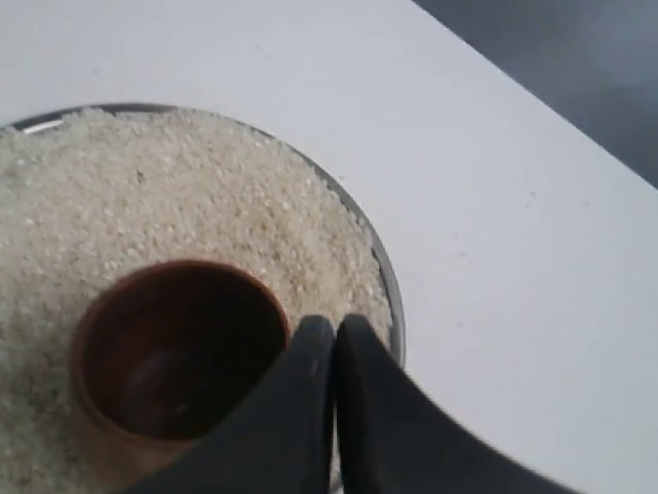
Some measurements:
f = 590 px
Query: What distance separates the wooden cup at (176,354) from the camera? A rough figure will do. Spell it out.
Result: twenty-four centimetres
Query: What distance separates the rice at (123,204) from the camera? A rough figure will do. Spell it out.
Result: twenty-seven centimetres
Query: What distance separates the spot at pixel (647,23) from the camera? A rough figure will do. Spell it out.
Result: fifty-four centimetres
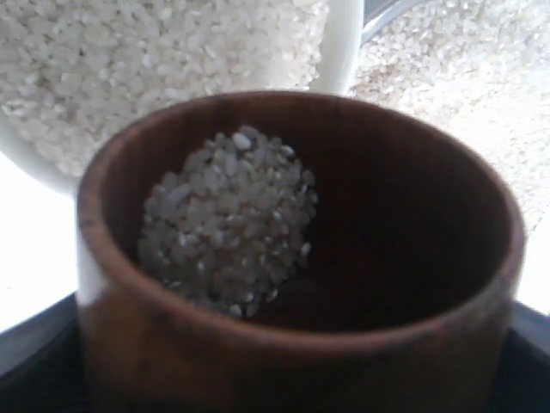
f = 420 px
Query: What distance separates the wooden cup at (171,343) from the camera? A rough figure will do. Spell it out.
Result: six centimetres
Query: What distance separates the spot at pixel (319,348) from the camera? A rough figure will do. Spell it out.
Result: five centimetres
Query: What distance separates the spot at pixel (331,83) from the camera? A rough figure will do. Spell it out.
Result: sixteen centimetres
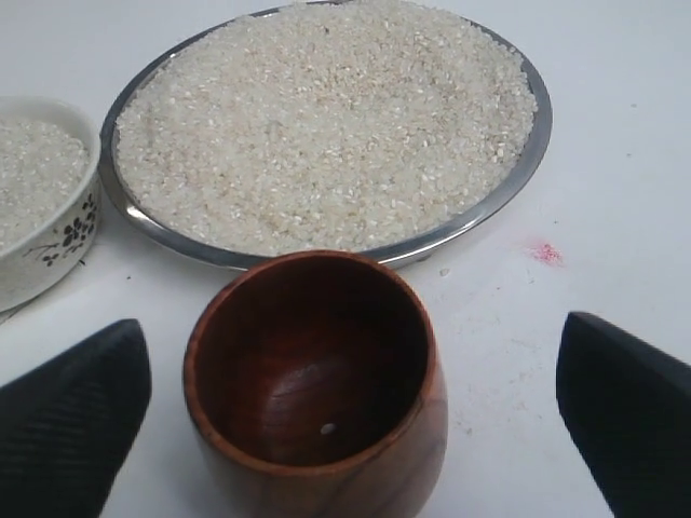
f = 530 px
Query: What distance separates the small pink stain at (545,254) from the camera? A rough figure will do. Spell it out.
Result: twenty-five centimetres
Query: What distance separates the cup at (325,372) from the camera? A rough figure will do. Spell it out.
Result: nineteen centimetres
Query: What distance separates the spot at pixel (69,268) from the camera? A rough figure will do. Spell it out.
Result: twenty-five centimetres
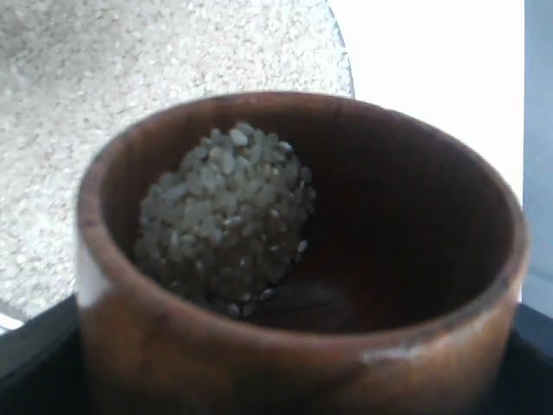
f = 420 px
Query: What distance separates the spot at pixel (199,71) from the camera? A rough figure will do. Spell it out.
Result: twenty-two centimetres
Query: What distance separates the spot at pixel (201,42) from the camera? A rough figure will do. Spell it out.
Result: twenty-one centimetres
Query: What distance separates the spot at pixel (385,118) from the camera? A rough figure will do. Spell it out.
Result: ten centimetres
